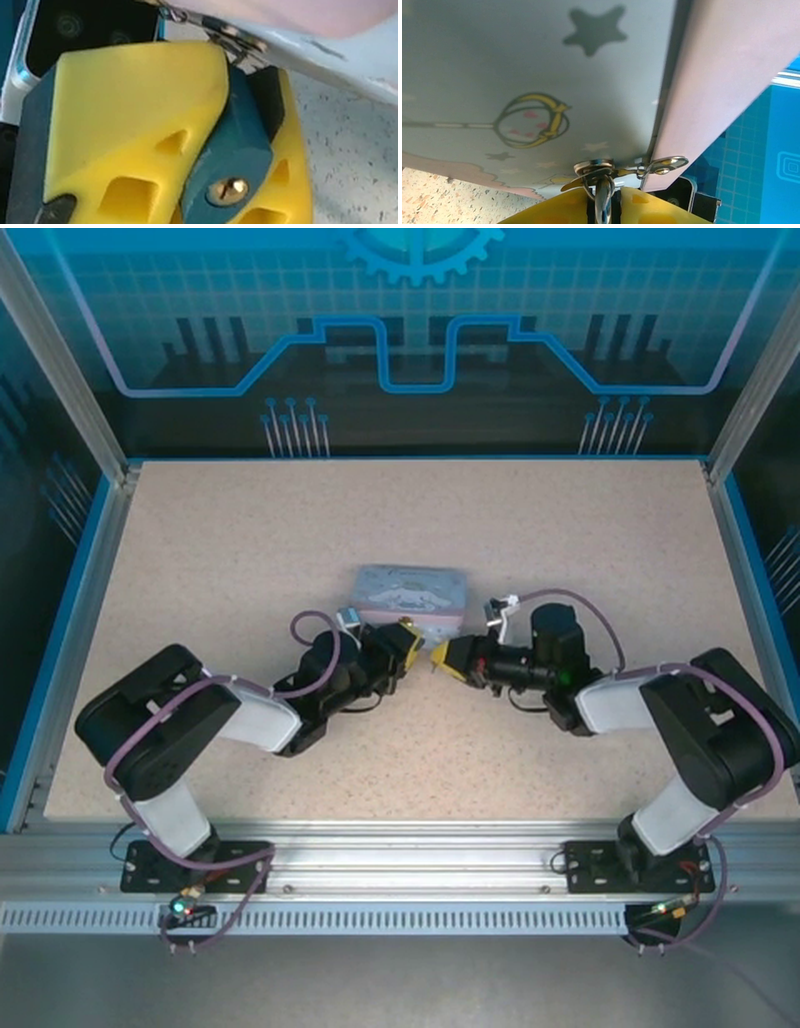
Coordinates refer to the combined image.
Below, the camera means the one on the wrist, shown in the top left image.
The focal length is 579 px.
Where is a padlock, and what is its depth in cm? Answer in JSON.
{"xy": [230, 155], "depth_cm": 10.3}
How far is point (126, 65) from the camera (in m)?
0.11
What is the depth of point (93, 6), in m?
0.19
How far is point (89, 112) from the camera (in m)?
0.11
